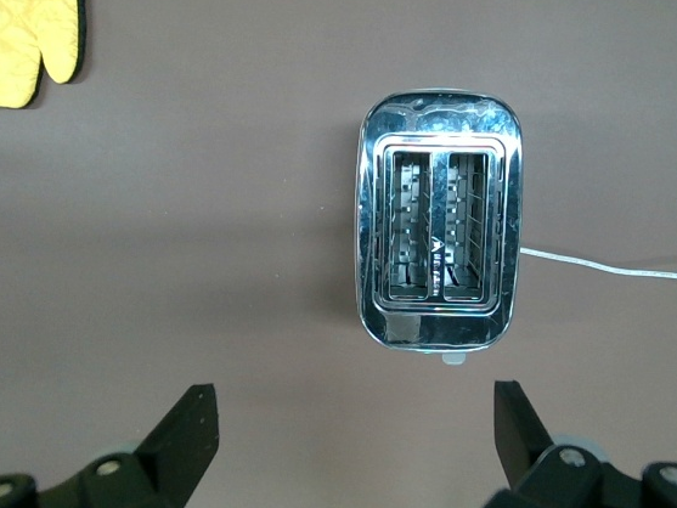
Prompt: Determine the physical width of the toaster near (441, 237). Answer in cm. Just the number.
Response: 15.5

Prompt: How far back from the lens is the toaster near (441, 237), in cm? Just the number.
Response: 44.0

